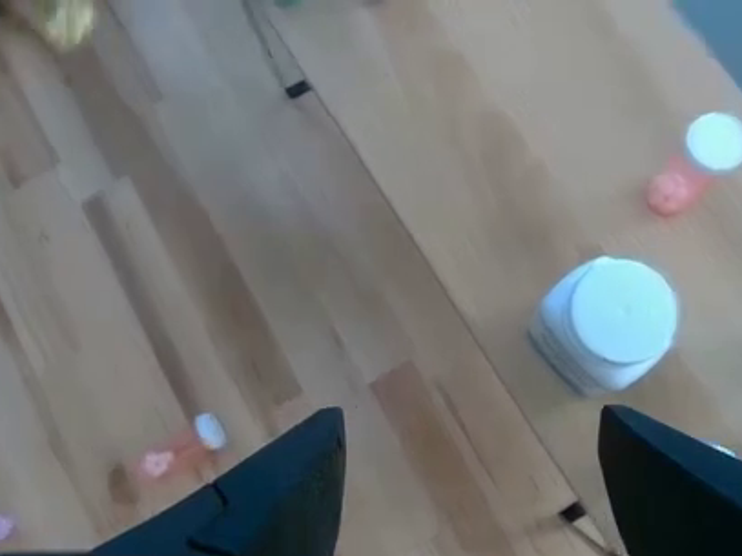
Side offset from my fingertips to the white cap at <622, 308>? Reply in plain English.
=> Something like 61 millimetres right.
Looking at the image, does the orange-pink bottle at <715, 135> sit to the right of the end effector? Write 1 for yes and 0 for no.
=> 1
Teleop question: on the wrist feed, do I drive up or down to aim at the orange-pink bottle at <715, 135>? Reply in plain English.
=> It's up.
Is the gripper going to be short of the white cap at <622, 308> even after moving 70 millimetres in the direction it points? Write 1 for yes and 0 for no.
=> 1
